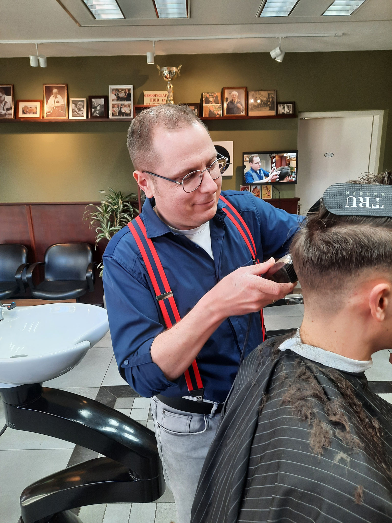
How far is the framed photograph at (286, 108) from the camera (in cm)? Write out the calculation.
Edges: (277, 108), (295, 108)
True size ≈ 22.6 cm
Apparent size = 295 - 277 = 18 px
Focal length ≈ 350 px
Distance from the camera = focal length * true size / apparent size = 350 * 22.6 / 18 = 439.4 cm
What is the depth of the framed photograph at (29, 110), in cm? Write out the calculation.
Edges: (16, 109), (42, 109)
True size ≈ 32.6 cm
Apparent size = 42 - 16 = 26 px
Distance from the camera = focal length * true size / apparent size = 350 * 32.6 / 26 = 438.8 cm
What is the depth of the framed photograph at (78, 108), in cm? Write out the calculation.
Edges: (77, 98), (77, 119)
True size ≈ 26.7 cm
Apparent size = 119 - 98 = 21 px
Distance from the camera = focal length * true size / apparent size = 350 * 26.7 / 21 = 445.0 cm
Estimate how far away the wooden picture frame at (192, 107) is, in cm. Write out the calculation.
Edges: (181, 105), (200, 105)
True size ≈ 24.0 cm
Apparent size = 200 - 181 = 19 px
Distance from the camera = focal length * true size / apparent size = 350 * 24.0 / 19 = 442.1 cm
